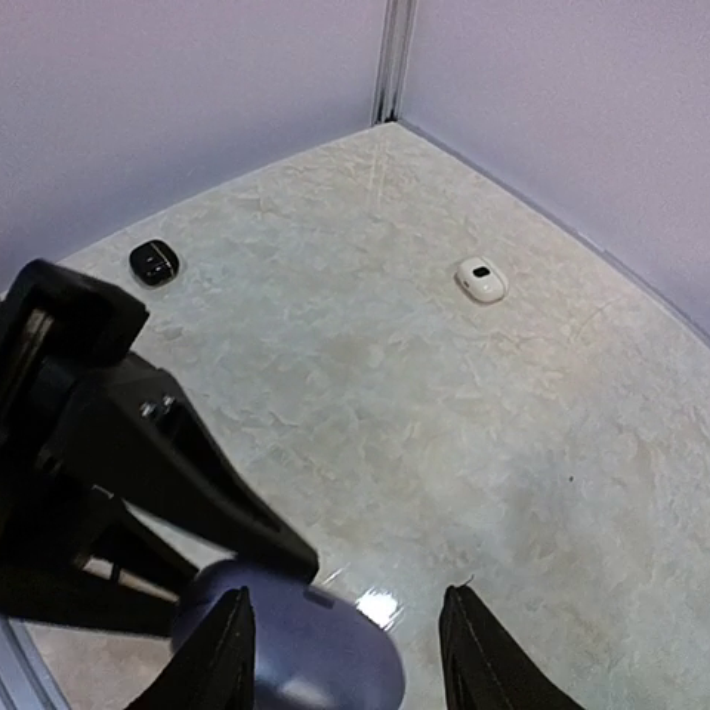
- Is the gripper more to the left than the small black case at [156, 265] is? Return a boolean.
- false
- How far does the arm still need to advance before the fingertips are even with the small black case? No need to be exact.
- Estimated 41 centimeters.
